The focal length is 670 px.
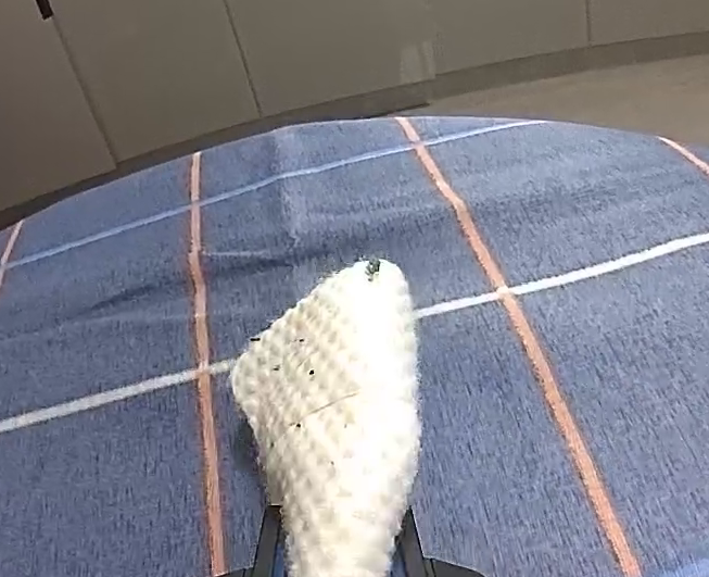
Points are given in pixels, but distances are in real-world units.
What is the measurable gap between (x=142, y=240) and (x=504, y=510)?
17.3 cm

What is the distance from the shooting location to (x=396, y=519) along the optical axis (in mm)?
101

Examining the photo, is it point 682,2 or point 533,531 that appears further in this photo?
point 682,2

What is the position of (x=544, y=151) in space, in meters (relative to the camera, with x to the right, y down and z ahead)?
(0.071, -0.052, 0.242)

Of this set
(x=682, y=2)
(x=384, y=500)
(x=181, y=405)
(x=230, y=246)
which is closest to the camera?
(x=384, y=500)

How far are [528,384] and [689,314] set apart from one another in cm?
5.2

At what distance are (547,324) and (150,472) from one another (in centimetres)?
11.6

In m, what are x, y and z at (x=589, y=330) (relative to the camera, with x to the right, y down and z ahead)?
(0.064, 0.011, 0.175)

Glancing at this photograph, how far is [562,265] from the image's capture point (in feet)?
0.64

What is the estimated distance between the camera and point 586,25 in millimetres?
1557

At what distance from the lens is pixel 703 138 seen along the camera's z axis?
4.358ft

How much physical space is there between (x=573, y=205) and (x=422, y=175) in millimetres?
58

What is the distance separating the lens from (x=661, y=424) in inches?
5.87

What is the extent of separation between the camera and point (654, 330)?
0.17 m

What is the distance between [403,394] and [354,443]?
0.048 ft

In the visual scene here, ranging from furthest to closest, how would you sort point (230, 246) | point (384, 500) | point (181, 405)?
point (230, 246)
point (181, 405)
point (384, 500)

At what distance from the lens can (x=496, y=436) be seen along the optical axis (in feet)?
0.52

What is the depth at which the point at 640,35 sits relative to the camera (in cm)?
158.8

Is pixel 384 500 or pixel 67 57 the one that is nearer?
pixel 384 500

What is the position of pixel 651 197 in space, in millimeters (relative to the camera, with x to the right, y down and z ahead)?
(100, -32, 210)

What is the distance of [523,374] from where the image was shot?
0.17 metres

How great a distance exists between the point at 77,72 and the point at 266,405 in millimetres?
1533

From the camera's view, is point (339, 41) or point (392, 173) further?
point (339, 41)
